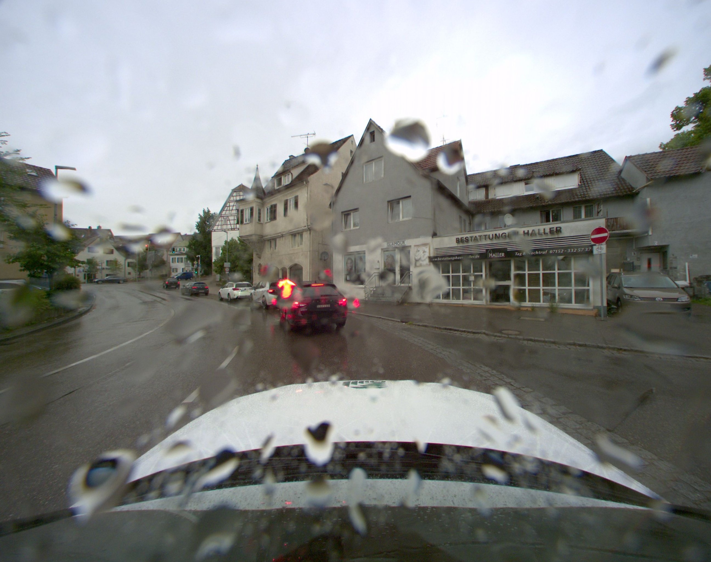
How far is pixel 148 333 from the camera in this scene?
27.5 ft

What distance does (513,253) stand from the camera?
1173cm

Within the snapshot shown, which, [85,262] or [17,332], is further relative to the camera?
[85,262]

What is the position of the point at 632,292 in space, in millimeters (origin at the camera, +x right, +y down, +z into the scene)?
(10434, 477, 10220)

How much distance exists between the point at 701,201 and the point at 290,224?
2676 centimetres

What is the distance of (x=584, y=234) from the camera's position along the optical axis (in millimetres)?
10842

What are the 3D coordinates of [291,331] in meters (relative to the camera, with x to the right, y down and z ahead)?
(-1.86, 1.39, 7.15)

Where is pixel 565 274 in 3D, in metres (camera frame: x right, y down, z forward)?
(8.72, -0.22, 11.33)

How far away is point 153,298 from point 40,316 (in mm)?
13997

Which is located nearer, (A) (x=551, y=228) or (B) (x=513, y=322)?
(B) (x=513, y=322)

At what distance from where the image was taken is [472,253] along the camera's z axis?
12828 millimetres

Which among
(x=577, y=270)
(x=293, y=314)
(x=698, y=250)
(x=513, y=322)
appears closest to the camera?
(x=293, y=314)

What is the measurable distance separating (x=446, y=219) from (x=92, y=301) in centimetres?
2647

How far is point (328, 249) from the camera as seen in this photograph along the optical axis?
75.1 feet

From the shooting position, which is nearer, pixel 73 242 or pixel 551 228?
pixel 551 228

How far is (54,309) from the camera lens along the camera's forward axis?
1134 cm

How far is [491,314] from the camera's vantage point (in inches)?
409

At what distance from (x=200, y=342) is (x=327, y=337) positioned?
323 centimetres

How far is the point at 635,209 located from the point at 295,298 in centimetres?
2312

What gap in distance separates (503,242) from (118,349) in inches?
572

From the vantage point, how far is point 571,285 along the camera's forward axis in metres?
10.8

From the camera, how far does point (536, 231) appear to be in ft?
38.3

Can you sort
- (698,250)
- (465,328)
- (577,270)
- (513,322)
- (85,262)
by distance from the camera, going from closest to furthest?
(465,328), (513,322), (577,270), (85,262), (698,250)
